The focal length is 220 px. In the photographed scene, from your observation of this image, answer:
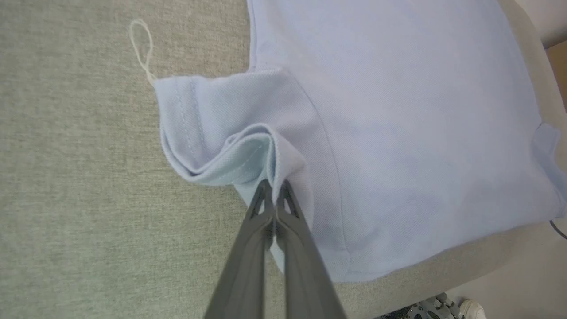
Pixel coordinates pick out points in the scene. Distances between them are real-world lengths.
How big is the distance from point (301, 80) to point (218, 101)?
0.059m

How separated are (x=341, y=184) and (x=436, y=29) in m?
0.185

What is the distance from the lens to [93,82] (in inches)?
4.40

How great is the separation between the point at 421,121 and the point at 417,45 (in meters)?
0.070

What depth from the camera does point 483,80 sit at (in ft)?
0.731

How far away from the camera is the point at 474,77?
0.712ft

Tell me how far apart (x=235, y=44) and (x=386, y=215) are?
0.157m

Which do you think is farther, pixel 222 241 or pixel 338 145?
pixel 338 145

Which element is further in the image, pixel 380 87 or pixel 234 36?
pixel 380 87

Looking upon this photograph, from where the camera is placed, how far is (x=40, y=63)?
105 millimetres

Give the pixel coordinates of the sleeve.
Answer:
(213, 119)

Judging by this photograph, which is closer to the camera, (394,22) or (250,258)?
(250,258)

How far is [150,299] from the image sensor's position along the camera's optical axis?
0.380 ft

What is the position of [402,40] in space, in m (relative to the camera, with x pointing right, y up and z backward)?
(0.104, 0.098, -0.185)

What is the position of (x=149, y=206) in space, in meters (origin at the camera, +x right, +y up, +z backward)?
(-0.071, -0.028, -0.117)

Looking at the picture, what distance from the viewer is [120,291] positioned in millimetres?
111

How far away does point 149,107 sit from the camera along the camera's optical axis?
120 millimetres

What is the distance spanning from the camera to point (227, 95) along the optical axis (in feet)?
0.384
